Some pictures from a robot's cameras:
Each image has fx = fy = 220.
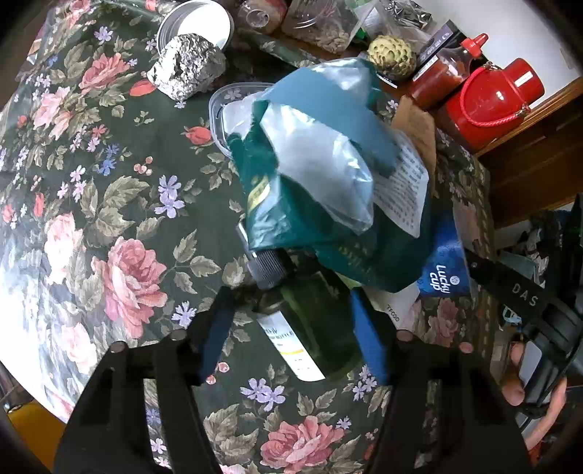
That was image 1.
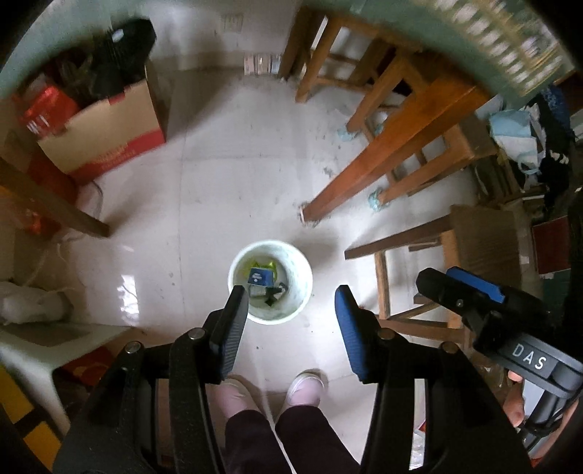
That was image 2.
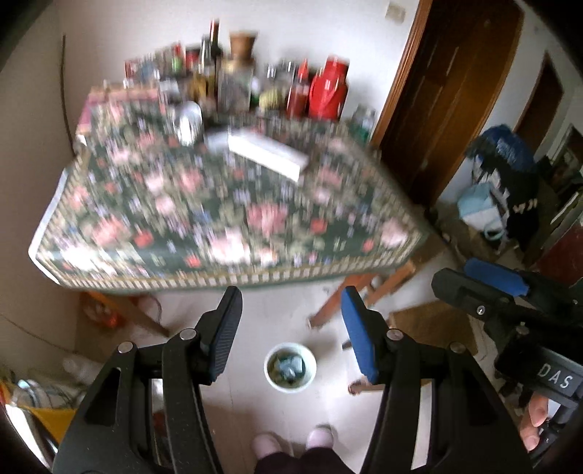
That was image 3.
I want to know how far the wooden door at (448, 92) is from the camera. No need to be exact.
Looks like 109 cm.
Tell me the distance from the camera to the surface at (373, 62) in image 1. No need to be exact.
About 22 cm from the camera.
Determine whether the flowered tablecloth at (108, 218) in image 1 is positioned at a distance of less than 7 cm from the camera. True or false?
false
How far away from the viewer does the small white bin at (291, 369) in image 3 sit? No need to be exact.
Somewhere near 73 cm.
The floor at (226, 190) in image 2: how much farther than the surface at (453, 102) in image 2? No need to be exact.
48 cm more distance.
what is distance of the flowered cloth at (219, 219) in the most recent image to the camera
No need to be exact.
Depth: 31 cm.
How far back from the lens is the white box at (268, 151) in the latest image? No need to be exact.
38 cm, roughly.
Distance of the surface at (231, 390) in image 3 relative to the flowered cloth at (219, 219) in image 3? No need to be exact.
Roughly 77 cm.
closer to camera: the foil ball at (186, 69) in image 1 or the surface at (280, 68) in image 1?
The foil ball at (186, 69) in image 1.
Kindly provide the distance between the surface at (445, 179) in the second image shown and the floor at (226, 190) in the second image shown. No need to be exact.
107 cm
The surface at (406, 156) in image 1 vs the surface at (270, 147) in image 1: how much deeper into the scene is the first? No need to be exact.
3 cm.
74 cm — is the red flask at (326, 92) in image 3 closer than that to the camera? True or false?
true
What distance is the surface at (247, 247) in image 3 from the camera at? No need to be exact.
Looks like 29 cm.
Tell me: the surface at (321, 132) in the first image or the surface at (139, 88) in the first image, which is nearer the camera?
The surface at (321, 132) in the first image is nearer.
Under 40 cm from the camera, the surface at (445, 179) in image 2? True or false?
false
